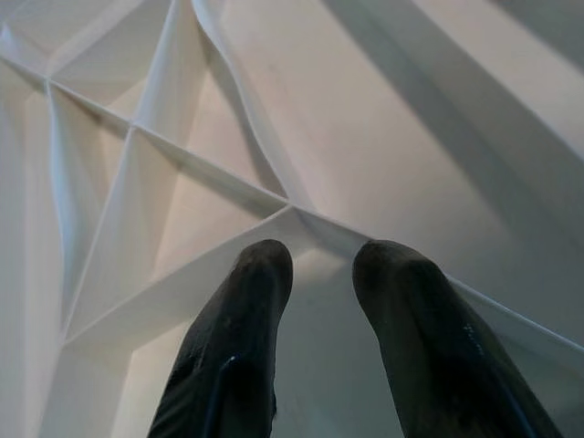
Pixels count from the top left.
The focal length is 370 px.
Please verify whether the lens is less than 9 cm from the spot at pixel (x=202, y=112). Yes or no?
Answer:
no
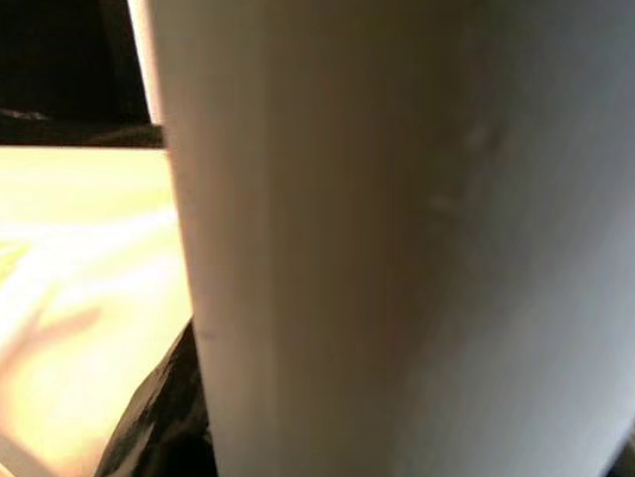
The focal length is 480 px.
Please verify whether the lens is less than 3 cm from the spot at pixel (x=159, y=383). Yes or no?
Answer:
no
